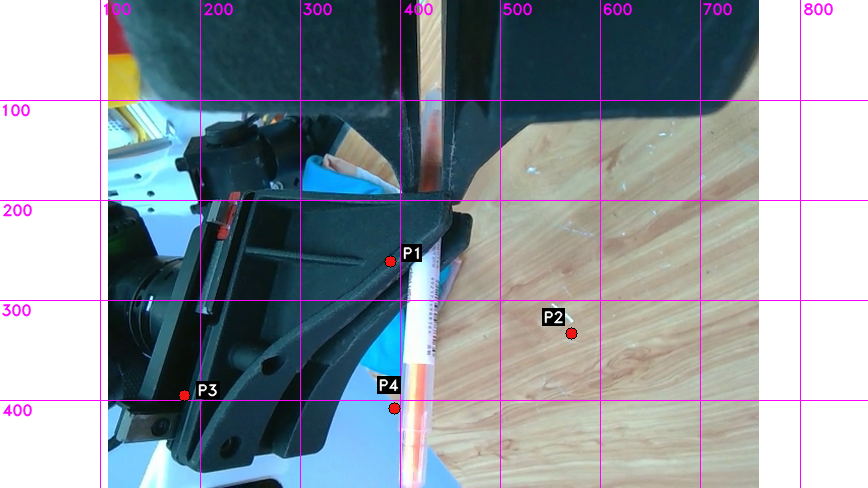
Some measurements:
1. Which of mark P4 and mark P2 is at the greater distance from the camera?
Mark P4
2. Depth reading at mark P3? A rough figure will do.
Approx. 14 centimetres
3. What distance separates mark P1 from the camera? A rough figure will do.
Approx. 13 centimetres
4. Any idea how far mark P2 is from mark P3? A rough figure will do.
Approx. 34 centimetres
